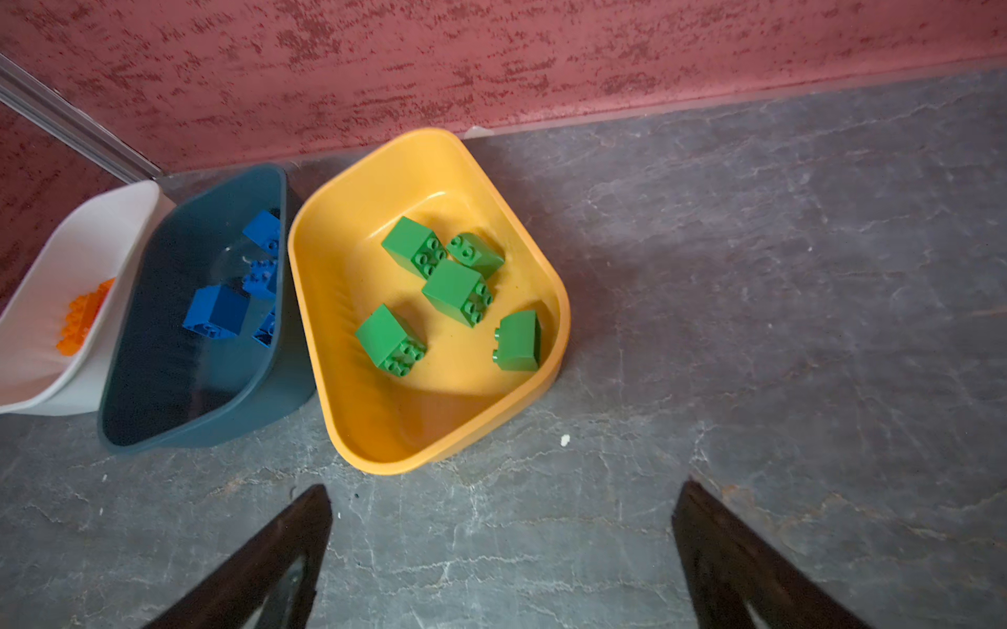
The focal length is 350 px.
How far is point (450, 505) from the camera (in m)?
0.24
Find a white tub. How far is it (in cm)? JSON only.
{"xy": [92, 250], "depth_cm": 44.2}
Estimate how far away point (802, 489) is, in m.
0.19
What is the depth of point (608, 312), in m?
0.26
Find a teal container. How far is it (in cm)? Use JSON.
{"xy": [194, 389], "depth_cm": 33.4}
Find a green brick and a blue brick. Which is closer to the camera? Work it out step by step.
Green brick: at (456, 289), depth ≈ 26.6 cm
Blue brick: at (218, 308), depth ≈ 33.9 cm
Comparison: 26.6 < 33.9
Answer: green brick
